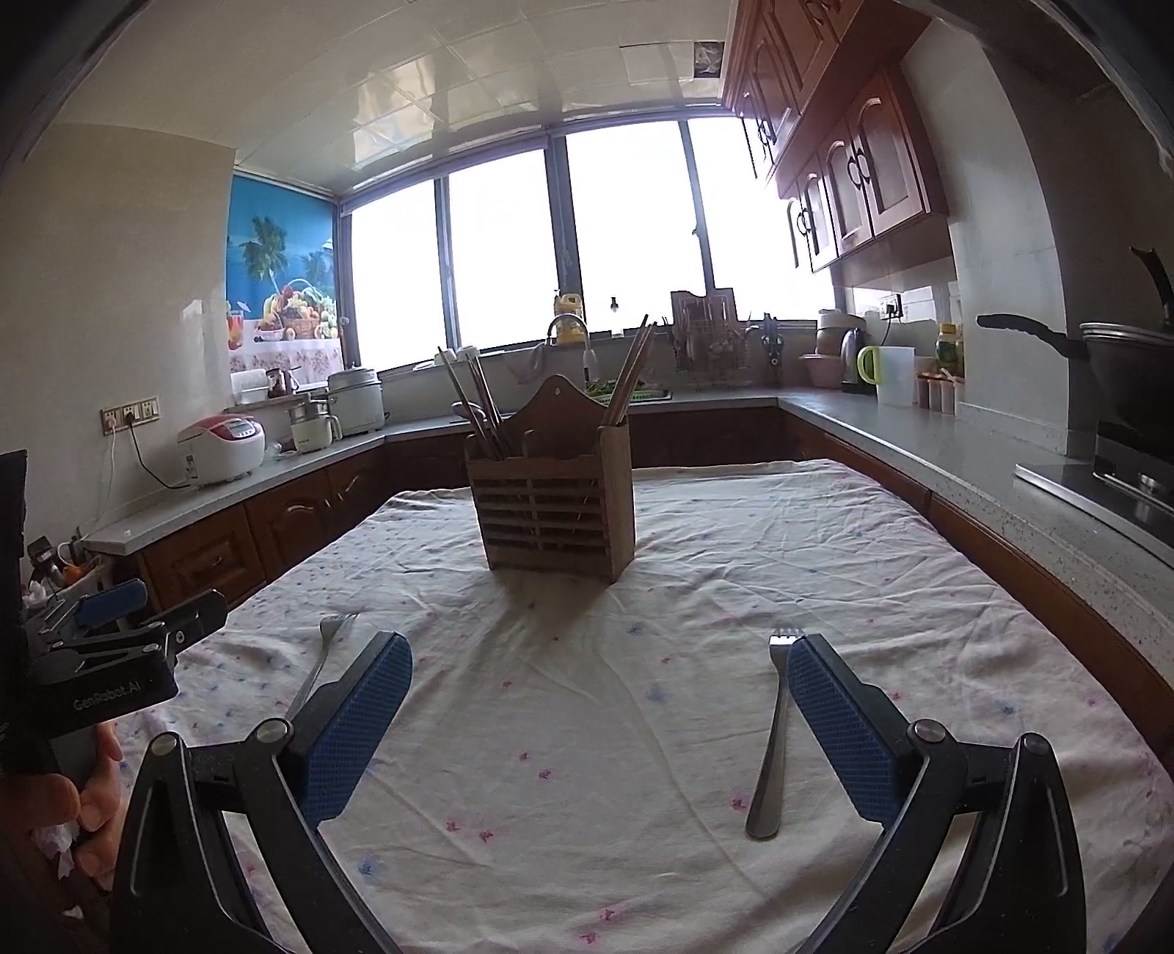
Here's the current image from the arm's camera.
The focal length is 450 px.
How much is the width of the wooden utensil holder?
(A) 34.6 cm
(B) 23.4 cm
(C) 15.8 cm
(D) 51.1 cm
Answer: (C)
Tell me how far into the scene the fork @ (764,816) sits, measured from the camera.
(A) 15.7 cm
(B) 32.8 cm
Answer: (A)
How far is it from the spoon @ (332,624) over to the fork @ (764,816)?
(A) 17.3 cm
(B) 36.1 cm
Answer: (B)
